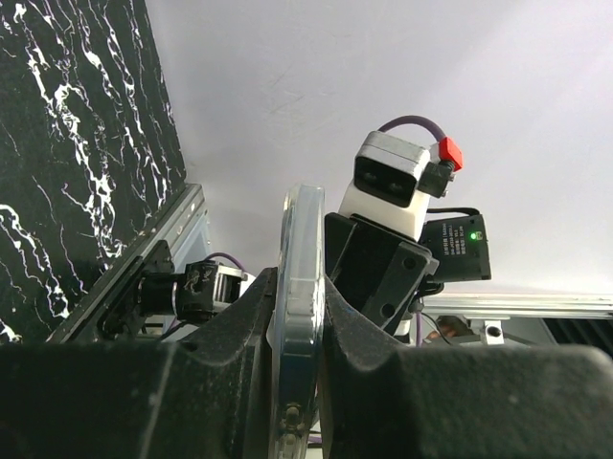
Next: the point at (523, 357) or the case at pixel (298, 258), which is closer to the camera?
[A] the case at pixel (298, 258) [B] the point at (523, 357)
[B]
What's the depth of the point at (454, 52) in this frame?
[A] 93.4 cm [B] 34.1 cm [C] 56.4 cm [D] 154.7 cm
[C]
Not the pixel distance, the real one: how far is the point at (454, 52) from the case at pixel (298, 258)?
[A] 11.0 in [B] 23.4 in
[B]
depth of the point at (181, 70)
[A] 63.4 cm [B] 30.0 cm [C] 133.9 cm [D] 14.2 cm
[A]
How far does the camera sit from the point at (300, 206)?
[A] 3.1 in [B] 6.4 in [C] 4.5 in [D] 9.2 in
[C]
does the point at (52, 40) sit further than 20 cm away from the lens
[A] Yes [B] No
[A]
